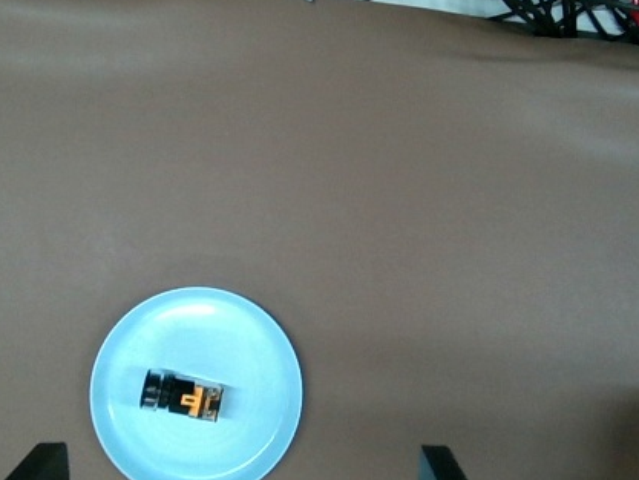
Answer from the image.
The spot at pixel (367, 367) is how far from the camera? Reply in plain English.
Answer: The distance between the lens and the spot at pixel (367, 367) is 54.4 cm.
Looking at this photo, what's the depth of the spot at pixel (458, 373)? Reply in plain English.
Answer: The spot at pixel (458, 373) is at a depth of 55.0 cm.
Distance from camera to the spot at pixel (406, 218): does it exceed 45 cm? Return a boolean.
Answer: True
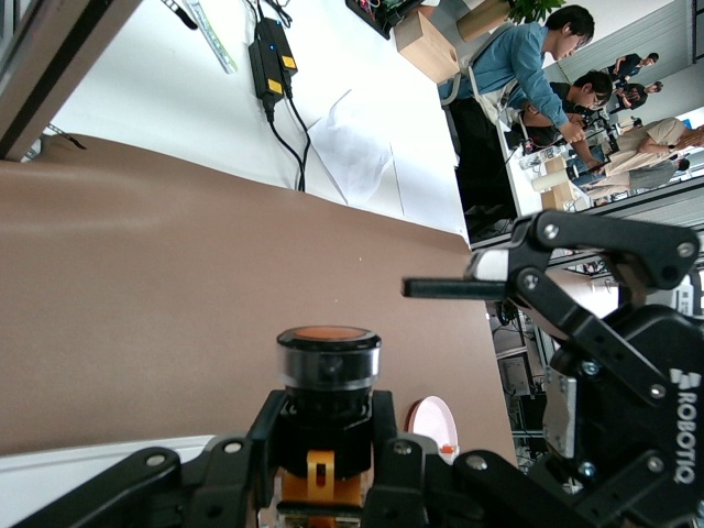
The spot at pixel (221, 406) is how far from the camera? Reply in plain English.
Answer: The distance between the lens and the spot at pixel (221, 406) is 56.3 cm.
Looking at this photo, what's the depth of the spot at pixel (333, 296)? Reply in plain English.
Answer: The spot at pixel (333, 296) is at a depth of 79.1 cm.
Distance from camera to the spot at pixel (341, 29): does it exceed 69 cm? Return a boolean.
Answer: True
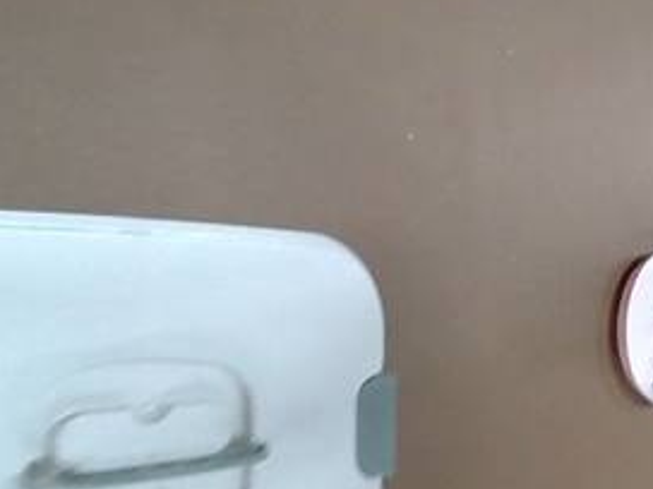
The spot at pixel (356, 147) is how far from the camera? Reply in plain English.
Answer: The distance between the lens and the spot at pixel (356, 147) is 77.9 cm.
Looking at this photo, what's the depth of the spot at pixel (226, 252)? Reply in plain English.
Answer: The spot at pixel (226, 252) is at a depth of 52.5 cm.
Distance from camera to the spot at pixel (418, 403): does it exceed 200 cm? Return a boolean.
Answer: False
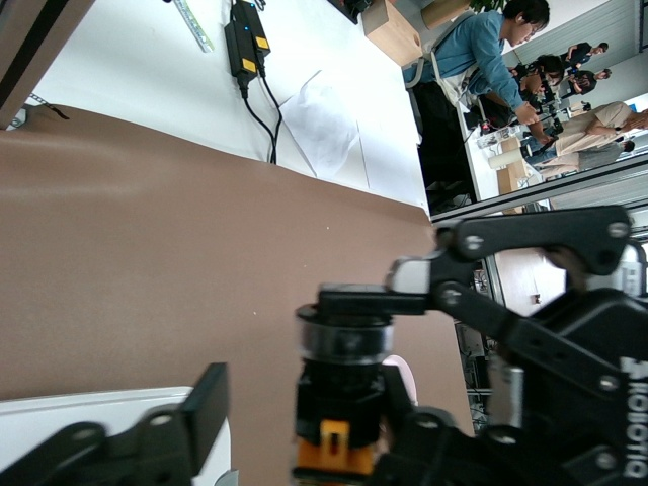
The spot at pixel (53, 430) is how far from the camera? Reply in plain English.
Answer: The distance between the lens and the spot at pixel (53, 430) is 29.5 cm.
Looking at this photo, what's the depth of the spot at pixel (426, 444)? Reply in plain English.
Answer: The spot at pixel (426, 444) is at a depth of 10.2 cm.
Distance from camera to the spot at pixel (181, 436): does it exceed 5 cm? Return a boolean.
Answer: True
